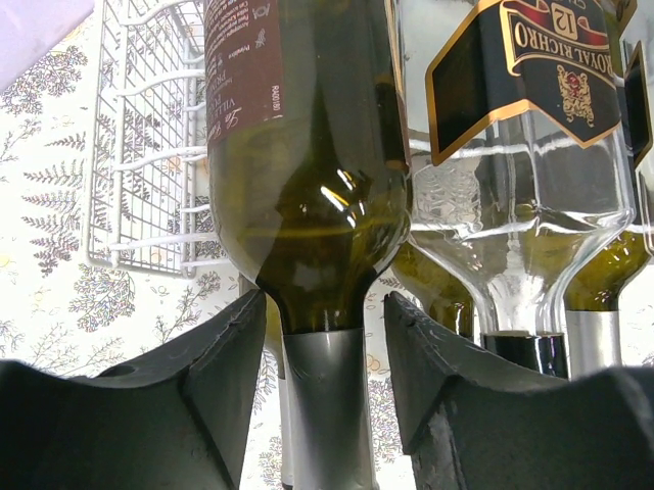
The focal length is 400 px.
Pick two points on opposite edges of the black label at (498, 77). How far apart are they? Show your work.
Actual span ≈ 6.6 cm
Opposite edges: (427, 85), (611, 65)
Apparent span = √((611 − 427)² + (85 − 65)²) = 185 px
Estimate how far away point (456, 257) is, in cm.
14.5
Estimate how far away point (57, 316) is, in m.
0.313
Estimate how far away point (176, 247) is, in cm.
32.3
